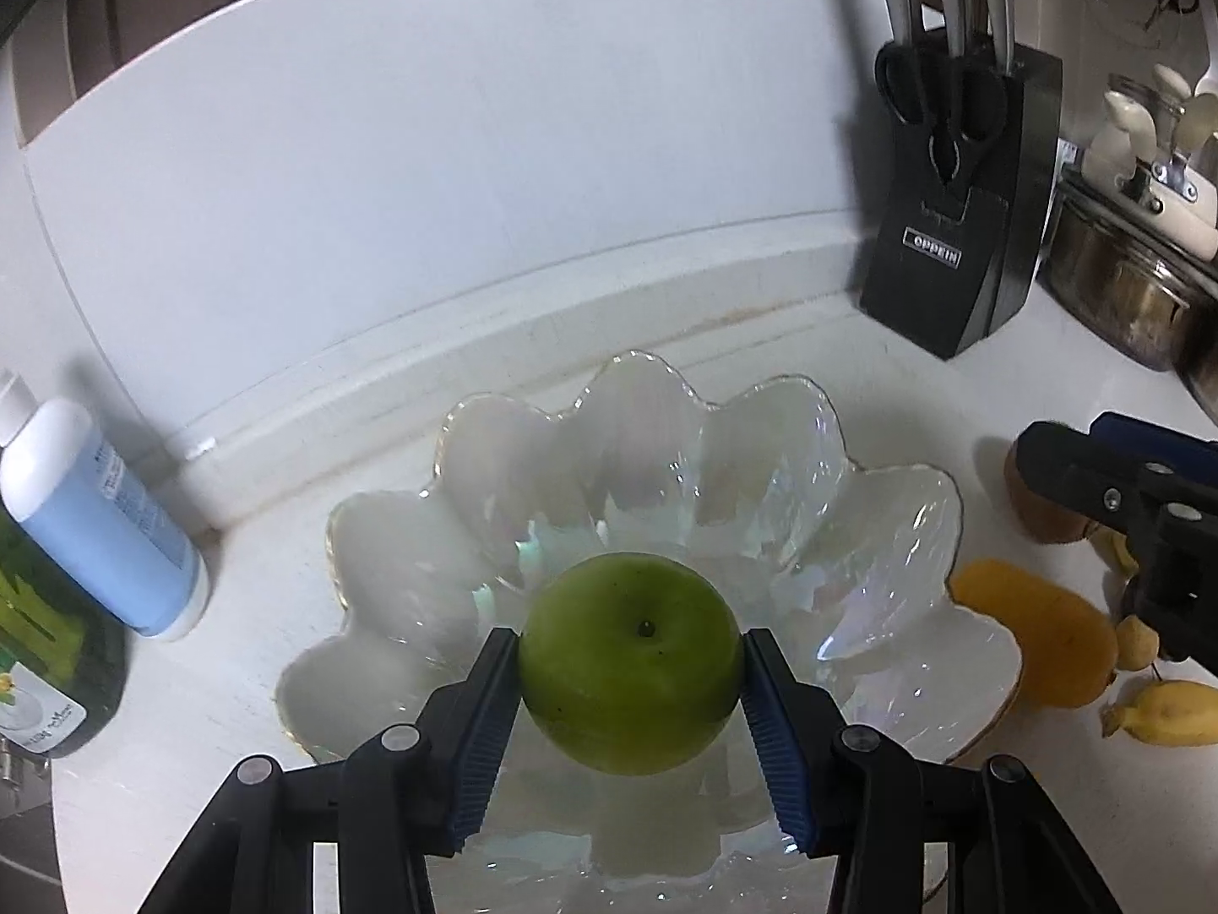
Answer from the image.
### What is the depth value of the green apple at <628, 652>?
Looks like 9.7 cm.

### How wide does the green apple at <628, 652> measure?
4.6 cm

